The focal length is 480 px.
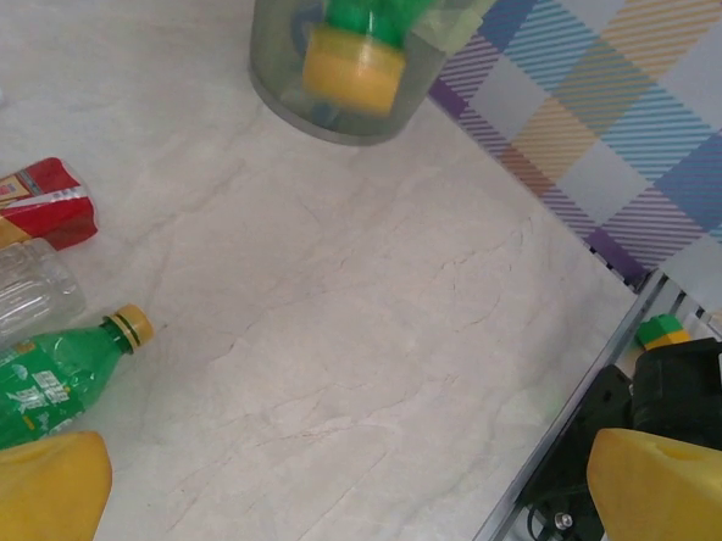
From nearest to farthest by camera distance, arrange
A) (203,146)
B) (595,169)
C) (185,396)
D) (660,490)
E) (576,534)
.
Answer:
(660,490)
(185,396)
(576,534)
(203,146)
(595,169)

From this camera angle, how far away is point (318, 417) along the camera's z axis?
0.38 meters

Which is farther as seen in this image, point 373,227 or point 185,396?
point 373,227

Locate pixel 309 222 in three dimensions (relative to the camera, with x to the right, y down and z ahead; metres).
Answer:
(-0.052, -0.048, 0.479)

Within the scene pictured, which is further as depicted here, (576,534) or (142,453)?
(576,534)

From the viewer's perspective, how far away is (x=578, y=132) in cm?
64.9

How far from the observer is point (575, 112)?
2.101 feet

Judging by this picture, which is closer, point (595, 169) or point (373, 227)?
point (373, 227)

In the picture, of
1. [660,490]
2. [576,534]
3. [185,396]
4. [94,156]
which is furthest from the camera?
[94,156]

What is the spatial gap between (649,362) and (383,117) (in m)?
0.36

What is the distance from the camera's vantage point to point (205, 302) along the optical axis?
15.43 inches

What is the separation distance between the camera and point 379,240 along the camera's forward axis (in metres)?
0.50

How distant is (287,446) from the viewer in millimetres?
355

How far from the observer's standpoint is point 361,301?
1.476 ft

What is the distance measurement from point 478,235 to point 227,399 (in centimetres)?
34.0

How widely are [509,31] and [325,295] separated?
46.4cm

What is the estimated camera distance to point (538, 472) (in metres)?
0.41

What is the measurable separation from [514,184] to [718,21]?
10.15 inches

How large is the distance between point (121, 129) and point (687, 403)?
0.53m

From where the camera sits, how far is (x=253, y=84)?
0.56 m

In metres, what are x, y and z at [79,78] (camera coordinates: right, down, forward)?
(-0.283, -0.193, 0.470)

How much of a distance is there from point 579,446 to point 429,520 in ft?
0.54

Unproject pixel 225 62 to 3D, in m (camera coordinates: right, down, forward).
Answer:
(-0.161, -0.247, 0.563)
